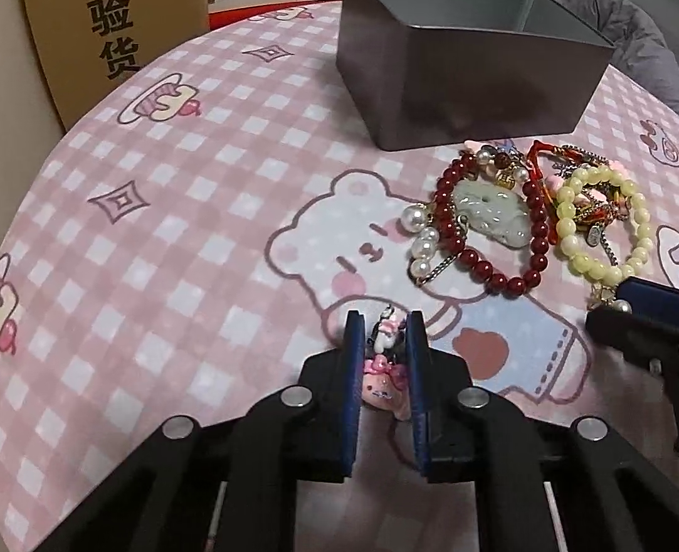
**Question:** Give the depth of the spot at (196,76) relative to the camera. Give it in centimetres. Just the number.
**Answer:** 21.0

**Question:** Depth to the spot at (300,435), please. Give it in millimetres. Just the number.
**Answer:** 74

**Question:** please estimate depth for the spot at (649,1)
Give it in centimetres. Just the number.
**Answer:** 104.5

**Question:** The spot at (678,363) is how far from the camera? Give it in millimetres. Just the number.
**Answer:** 87

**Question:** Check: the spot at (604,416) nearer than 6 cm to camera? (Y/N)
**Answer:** N.

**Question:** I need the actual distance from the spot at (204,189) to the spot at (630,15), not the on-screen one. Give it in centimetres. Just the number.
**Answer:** 120.1

